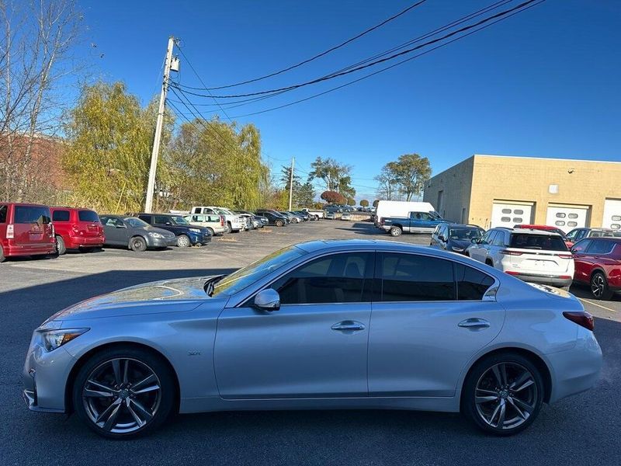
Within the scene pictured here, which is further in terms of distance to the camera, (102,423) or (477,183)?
(477,183)

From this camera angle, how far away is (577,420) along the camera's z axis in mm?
3902

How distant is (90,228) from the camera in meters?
15.6

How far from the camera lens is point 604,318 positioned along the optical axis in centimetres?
812

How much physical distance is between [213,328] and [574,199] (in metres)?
36.9

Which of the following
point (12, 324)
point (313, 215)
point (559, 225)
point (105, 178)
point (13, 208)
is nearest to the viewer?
point (12, 324)

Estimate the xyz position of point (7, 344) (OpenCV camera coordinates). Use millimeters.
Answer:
(-3745, 1376, 5234)

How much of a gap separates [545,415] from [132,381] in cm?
370

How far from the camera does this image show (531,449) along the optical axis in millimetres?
3359

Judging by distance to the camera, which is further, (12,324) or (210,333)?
(12,324)

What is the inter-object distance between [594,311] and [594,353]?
629 centimetres

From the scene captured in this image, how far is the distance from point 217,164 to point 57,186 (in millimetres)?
16688

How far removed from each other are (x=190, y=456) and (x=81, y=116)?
27369mm

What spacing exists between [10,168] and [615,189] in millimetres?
39599

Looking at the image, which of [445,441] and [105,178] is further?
[105,178]

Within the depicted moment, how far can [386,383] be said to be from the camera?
11.0ft

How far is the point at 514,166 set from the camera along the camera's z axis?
33.6 m

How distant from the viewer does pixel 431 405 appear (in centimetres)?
344

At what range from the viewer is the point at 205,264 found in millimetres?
14227

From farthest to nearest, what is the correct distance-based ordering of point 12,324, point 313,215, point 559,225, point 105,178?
point 313,215
point 559,225
point 105,178
point 12,324

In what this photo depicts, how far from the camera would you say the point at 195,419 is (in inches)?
141

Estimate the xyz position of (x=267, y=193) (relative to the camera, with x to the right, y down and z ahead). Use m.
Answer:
(-5.30, -4.91, 52.09)

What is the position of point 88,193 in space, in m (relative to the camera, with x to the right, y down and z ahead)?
(-13.32, -2.36, 25.47)
